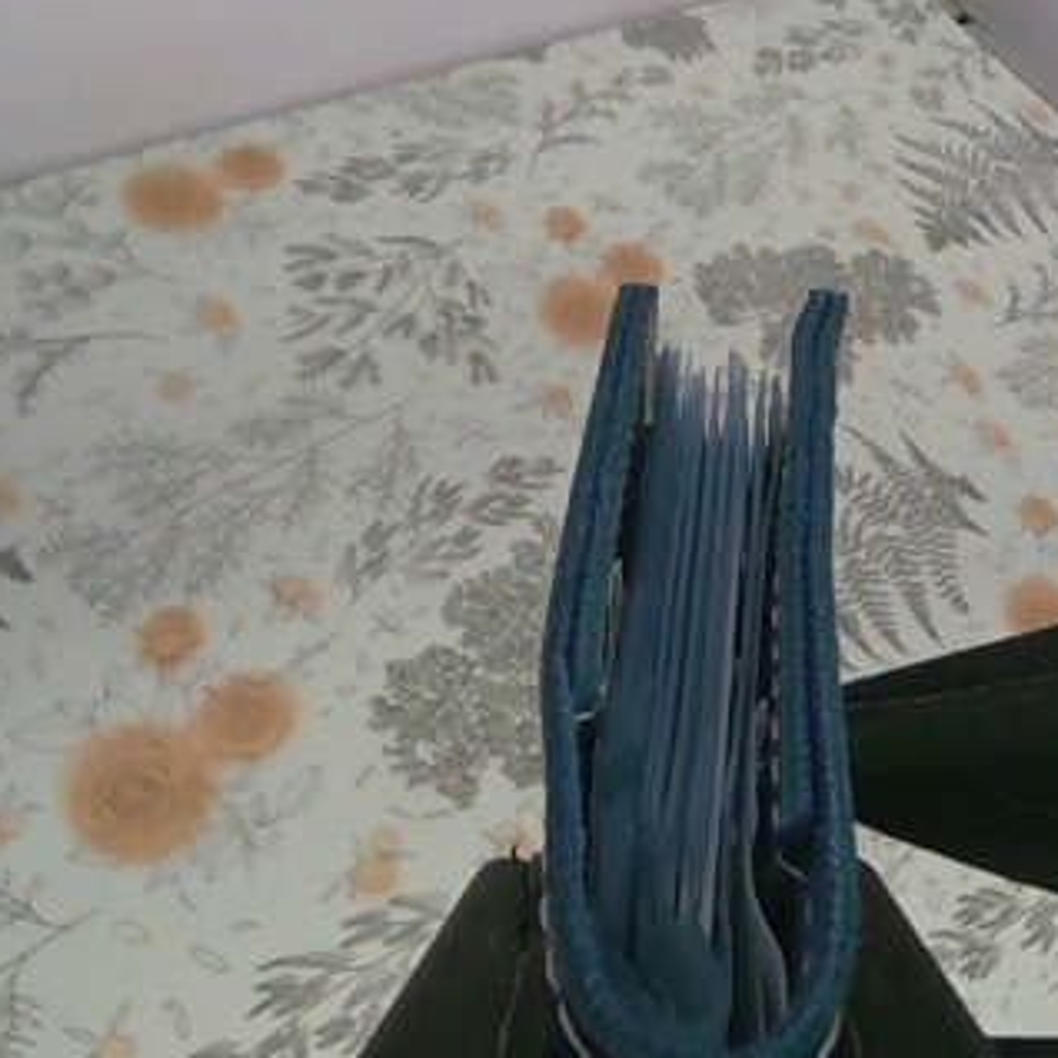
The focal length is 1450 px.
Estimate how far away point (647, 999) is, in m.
0.070
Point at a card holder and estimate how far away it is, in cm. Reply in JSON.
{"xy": [693, 710], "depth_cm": 8.0}
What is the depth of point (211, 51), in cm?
61.1
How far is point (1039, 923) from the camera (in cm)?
51.5
